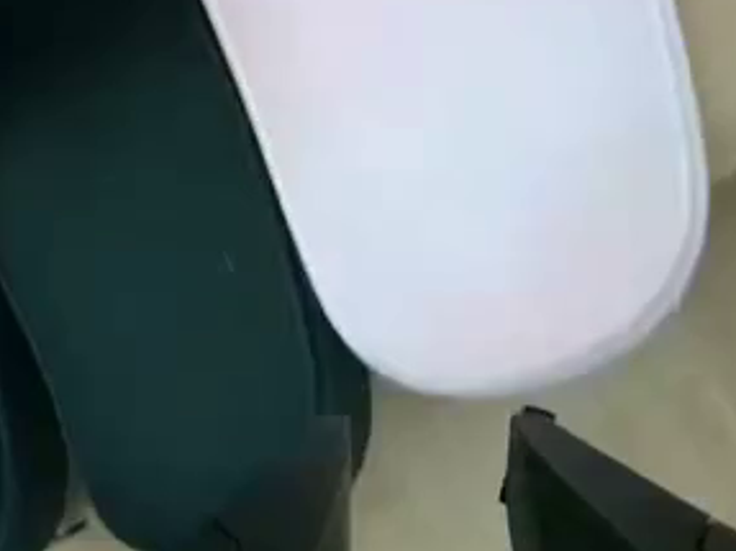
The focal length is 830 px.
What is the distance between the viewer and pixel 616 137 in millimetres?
141

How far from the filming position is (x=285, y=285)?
0.174 m

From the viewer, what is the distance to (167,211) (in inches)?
7.43

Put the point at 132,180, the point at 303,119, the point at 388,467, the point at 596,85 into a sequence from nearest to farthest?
the point at 596,85
the point at 303,119
the point at 132,180
the point at 388,467

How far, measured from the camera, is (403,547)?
242mm

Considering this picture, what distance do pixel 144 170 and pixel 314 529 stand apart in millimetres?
137

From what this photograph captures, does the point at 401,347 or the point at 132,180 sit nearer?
the point at 401,347

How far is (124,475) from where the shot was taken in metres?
0.188

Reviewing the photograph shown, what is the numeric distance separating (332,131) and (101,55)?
0.205 feet

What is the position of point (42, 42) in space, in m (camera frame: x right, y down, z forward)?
(-0.075, -0.054, 0.189)

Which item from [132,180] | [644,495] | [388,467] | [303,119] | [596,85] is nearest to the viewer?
[644,495]

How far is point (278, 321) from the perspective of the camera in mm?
173

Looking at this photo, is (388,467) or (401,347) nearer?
(401,347)

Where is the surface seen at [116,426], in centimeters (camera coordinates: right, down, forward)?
(-5.8, 3.5, 18.8)

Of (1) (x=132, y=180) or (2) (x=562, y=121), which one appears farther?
(1) (x=132, y=180)

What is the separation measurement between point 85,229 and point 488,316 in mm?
103

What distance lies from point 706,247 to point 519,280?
0.080m

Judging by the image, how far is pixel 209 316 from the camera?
7.13 inches

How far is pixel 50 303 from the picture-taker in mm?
201

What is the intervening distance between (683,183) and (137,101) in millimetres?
119

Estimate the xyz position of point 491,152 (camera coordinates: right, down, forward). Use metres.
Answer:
(0.022, -0.022, 0.151)

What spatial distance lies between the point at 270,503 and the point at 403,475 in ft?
0.558

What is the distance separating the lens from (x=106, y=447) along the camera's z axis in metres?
0.190
